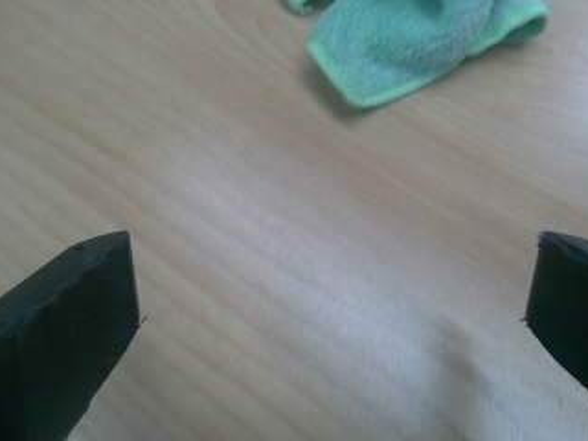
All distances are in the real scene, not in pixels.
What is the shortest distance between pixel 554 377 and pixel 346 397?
6.2 cm

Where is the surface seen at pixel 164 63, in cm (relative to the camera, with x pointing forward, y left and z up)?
(19.4, 6.3, 7.6)

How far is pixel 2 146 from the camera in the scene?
17.7cm

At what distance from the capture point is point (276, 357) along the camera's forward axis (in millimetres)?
126

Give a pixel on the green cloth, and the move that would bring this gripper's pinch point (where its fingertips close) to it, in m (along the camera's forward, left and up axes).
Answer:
(421, 41), offset (0.051, -0.043, 0.080)

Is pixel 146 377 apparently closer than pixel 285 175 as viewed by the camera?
Yes

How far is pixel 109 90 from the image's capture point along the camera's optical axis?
7.39 inches

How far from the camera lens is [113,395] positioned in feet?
0.407

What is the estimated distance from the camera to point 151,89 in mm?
186

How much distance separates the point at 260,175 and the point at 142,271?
0.185 ft

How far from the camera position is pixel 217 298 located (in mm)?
136

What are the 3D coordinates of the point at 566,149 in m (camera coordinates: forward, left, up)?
(0.153, -0.106, 0.027)

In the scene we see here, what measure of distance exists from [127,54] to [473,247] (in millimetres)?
183

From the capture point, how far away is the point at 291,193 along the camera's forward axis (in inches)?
6.03

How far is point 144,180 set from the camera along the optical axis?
0.529ft

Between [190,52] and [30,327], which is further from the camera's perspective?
[190,52]

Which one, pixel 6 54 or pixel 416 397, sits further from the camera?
pixel 6 54

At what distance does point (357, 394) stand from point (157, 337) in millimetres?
67
